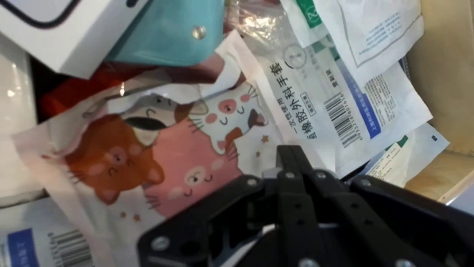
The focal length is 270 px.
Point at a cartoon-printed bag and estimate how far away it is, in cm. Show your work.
Pixel: (127, 158)
Edges: (61, 208), (272, 97)
Span in the image = √((272 - 61)² + (208 - 97)²) = 238 px
True span ≈ 13.5 cm
Distance = focal length × true span / span in the image = 270 × 13.5 / 238 = 15.3 cm
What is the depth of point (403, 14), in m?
0.22
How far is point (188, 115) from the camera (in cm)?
15.0
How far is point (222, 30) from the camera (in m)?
0.17
